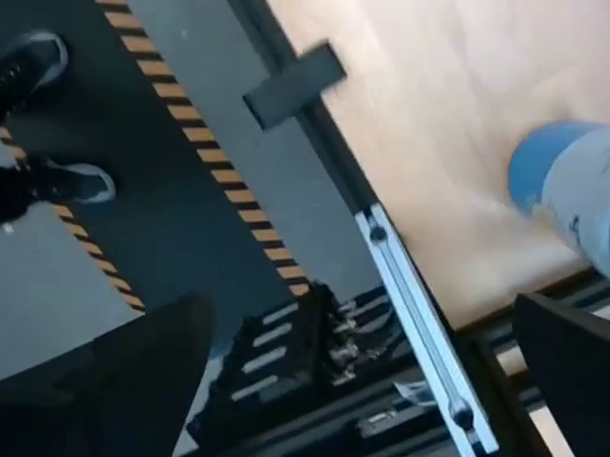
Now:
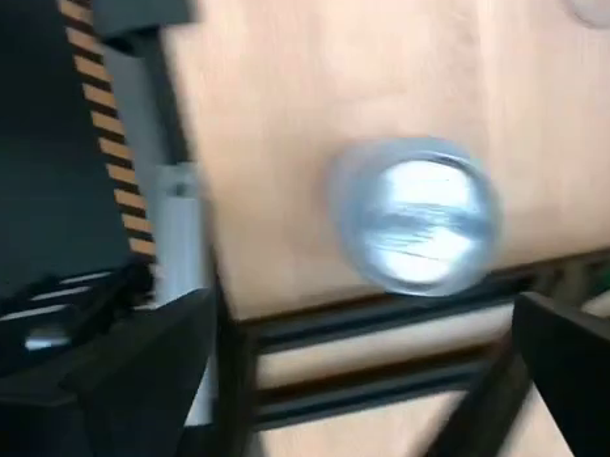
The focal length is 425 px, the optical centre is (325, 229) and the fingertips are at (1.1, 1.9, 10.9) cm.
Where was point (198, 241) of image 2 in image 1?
[415, 277]
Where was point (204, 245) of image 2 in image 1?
[418, 278]
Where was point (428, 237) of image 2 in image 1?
out of view
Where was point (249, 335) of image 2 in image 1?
[477, 342]
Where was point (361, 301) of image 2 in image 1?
[579, 280]
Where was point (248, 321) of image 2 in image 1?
[465, 329]
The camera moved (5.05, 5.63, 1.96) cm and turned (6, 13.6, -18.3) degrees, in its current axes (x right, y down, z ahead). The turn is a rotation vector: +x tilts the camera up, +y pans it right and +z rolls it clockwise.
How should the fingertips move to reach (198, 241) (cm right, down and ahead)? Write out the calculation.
Same point in image 1: (415, 277)
Lens distortion: small
With the camera's turn undone = (415, 277) rotated by (-6, -13.6, 18.3) degrees = (288, 331)
Disparity in x = 288 - 198 = 90 px
Pixels from centre = 288 - 325 = -37 px
Depth = (focal length * move right - pixels from centre * move ahead) / disparity = (425 * 5.05 - (-37) * 1.96) / 90 = (2146.25 - (-72.52)) / 90 = 2218.77 / 90 = 24.7 cm
Right of the camera = (x - centre x) * depth / focal length = (198 - 325) * 24.7 / 425 = -7.4 cm
Down from the camera = (y - centre y) * depth / focal length = (241 - 229) * 24.7 / 425 = 0.7 cm
From the fingertips = (right, down, depth) - fingertips = (-7.4, 0.7, 24.7) - (1.1, 1.9, 10.9) = (-8.5, -1.2, 13.8) cm
If I closed now, would that point be between the fingertips? no
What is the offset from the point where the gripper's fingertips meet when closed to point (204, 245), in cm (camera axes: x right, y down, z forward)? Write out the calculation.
Same point in image 1: (418, 278)
Lens distortion: small
With the camera's turn undone = (418, 278) rotated by (-6, -13.6, 18.3) degrees = (291, 333)
Disparity in y = 333 - 245 = 88 px
Pixels from centre = 333 - 229 = 104 px
Depth = (focal length * move down - pixels from centre * move ahead) / disparity = (425 * 5.63 - 104 * 1.96) / 88 = (2392.75 - 203.84) / 88 = 2188.91 / 88 = 24.9 cm
Right of the camera = (x - centre x) * depth / focal length = (204 - 325) * 24.9 / 425 = -7.1 cm
Down from the camera = (y - centre y) * depth / focal length = (245 - 229) * 24.9 / 425 = 0.9 cm
From the fingertips = (right, down, depth) - fingertips = (-7.1, 0.9, 24.9) - (1.1, 1.9, 10.9) = (-8.2, -1.0, 14.0) cm
If I closed now, would that point be between the fingertips? no
